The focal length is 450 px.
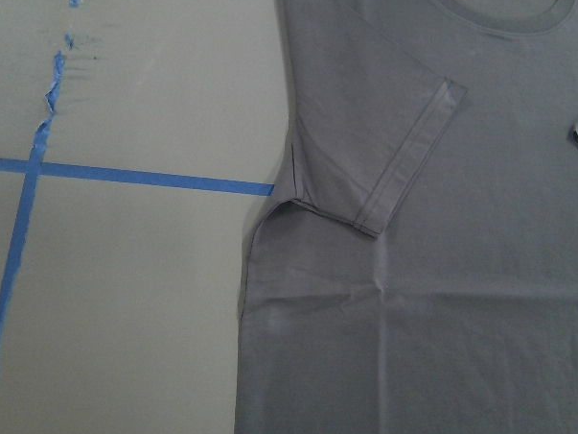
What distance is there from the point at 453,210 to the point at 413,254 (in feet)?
0.139

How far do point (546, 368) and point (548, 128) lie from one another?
6.64 inches

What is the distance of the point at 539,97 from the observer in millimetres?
328

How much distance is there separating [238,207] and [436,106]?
0.516 feet

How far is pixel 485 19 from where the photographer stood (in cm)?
33.9

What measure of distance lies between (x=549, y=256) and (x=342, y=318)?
0.153m

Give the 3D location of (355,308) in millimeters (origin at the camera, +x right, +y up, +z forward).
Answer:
(43, -59, 289)

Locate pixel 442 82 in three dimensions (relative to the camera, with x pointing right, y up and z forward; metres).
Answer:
(0.111, 0.097, 0.321)

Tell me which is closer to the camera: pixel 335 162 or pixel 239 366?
pixel 239 366

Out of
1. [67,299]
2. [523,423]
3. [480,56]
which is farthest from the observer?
[480,56]

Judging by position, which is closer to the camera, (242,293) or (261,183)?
(242,293)

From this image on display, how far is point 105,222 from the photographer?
0.272 meters

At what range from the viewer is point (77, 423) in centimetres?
25.1

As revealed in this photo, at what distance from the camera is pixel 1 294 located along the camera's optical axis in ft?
0.850

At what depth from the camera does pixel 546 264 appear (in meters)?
0.309

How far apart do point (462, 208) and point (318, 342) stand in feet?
0.438

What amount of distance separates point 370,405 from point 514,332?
0.109 meters

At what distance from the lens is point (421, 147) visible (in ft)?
1.012

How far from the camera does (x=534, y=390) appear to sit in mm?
295

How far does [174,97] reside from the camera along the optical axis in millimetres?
301

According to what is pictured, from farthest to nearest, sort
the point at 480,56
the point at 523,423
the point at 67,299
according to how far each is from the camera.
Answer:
the point at 480,56 → the point at 523,423 → the point at 67,299

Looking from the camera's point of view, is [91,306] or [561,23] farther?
[561,23]

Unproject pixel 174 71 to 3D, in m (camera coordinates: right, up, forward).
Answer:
(-0.078, 0.099, 0.303)
